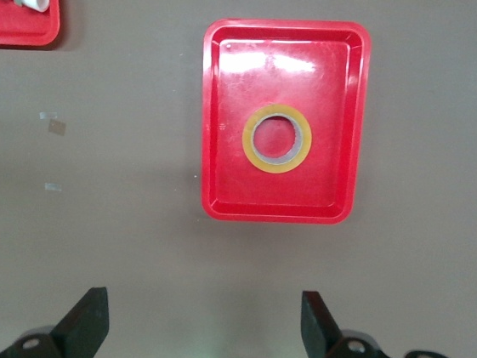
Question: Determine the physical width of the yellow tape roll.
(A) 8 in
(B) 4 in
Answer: B

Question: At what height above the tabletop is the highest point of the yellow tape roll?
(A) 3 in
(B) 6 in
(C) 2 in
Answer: C

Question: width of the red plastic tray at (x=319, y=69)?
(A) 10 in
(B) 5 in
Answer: A

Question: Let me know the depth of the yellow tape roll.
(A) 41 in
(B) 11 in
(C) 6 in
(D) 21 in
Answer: D

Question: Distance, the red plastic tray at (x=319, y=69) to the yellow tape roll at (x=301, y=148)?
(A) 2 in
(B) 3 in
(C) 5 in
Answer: C

